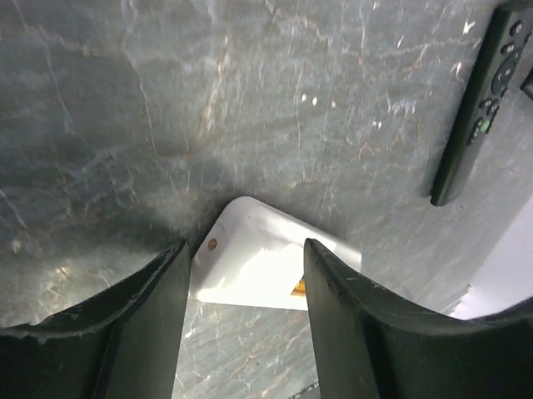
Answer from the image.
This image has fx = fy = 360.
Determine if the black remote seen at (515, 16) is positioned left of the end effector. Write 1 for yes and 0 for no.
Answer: 0
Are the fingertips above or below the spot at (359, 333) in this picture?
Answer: Above.
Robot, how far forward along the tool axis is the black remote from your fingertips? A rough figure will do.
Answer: 13 centimetres forward.
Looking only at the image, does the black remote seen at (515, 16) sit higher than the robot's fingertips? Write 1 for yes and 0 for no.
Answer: 1.
